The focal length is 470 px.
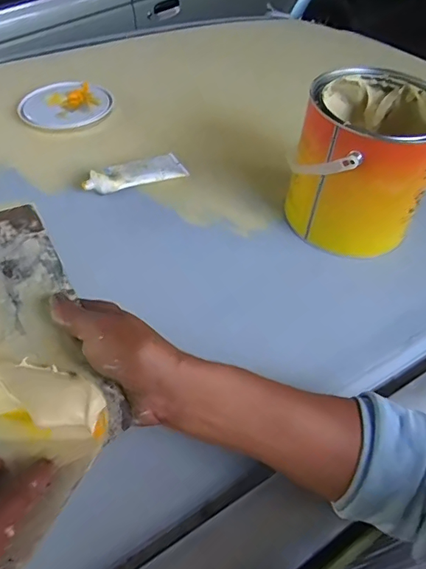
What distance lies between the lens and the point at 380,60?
1048 millimetres

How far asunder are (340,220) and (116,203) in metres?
0.286

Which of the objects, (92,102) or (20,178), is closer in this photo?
(20,178)

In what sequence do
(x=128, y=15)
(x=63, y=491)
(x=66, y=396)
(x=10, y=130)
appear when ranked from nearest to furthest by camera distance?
(x=63, y=491), (x=66, y=396), (x=10, y=130), (x=128, y=15)

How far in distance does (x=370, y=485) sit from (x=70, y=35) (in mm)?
2111

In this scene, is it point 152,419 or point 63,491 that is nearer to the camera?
point 63,491

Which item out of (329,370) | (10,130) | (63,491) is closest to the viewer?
(63,491)

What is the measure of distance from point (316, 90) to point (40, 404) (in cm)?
42.4

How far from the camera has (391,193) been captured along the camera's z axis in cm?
52.0

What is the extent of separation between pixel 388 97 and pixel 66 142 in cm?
45.2

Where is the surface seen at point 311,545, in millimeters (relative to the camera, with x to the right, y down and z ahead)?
(82, 215, 393)

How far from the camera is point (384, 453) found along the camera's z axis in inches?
13.47

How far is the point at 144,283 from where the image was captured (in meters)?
0.607

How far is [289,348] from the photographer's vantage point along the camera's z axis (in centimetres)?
55.4

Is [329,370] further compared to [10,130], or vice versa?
[10,130]

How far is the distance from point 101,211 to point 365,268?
0.338 m

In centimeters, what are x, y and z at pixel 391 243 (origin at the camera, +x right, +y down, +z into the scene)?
(22.3, -5.1, 58.2)

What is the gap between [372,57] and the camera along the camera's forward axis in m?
1.054

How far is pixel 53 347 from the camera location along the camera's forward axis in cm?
35.7

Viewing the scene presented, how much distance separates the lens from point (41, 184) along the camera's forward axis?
62.7cm

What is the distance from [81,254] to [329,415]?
388 millimetres

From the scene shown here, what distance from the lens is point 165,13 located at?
2.154 metres

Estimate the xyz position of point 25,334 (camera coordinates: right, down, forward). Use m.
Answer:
(-0.143, 0.038, 0.360)
